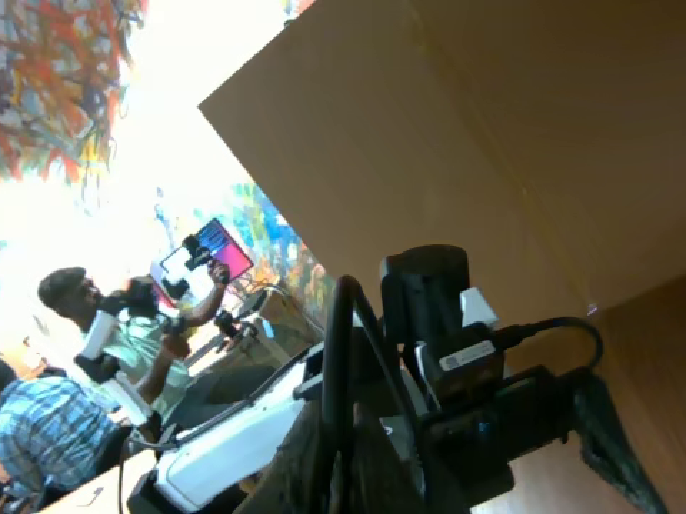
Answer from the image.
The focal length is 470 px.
Operator: Depth check: is the spot at [610, 162] in front of the spot at [103, 284] from the camera's point of view?
Robot: yes
Operator: Which lies at the greater depth: the spot at [665, 86] or the spot at [147, 33]?
Robot: the spot at [147, 33]
Operator: Please determine whether the spot at [372, 212] is closer to the camera than the spot at [319, 324].
Robot: yes
